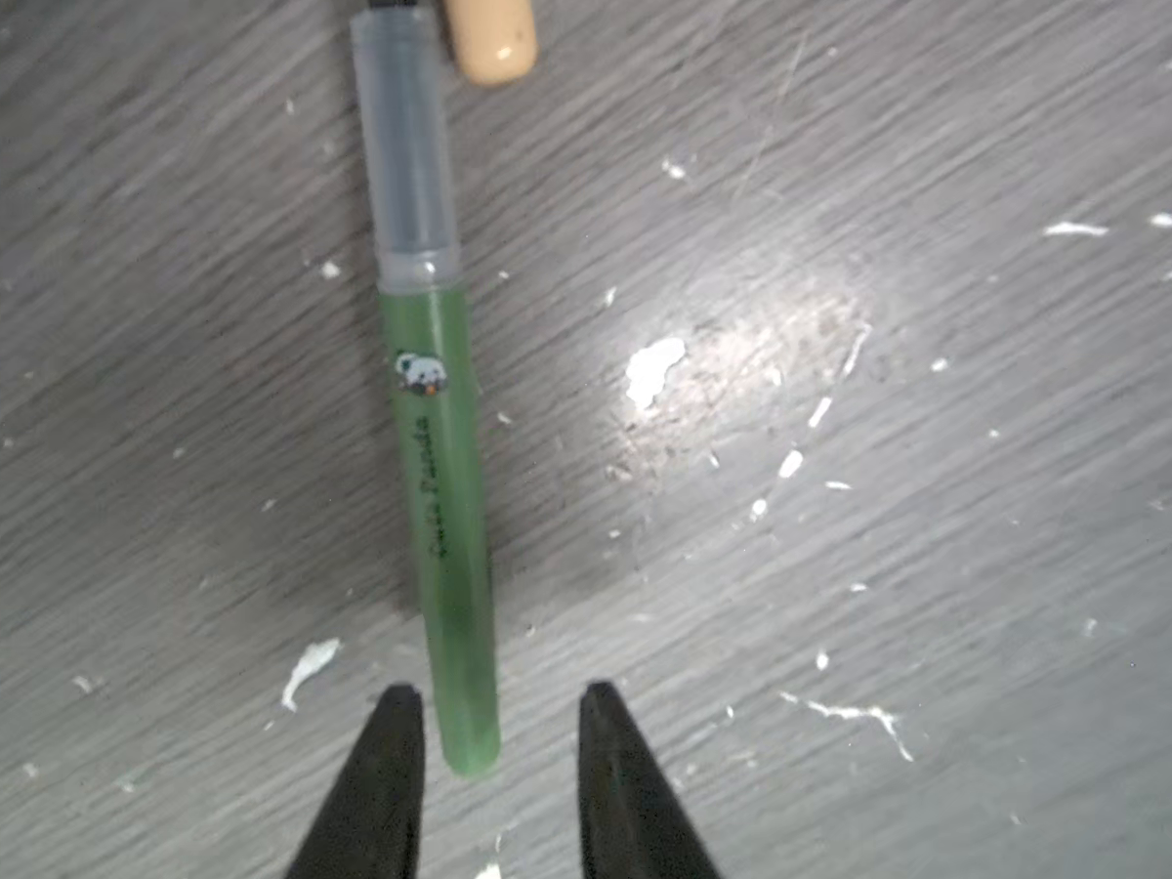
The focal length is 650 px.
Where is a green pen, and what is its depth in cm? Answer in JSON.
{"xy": [395, 30], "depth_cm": 8.0}
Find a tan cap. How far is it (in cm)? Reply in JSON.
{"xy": [485, 26], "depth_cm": 7.8}
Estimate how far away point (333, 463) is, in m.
0.102
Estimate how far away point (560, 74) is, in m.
0.087
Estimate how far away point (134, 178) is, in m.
0.088
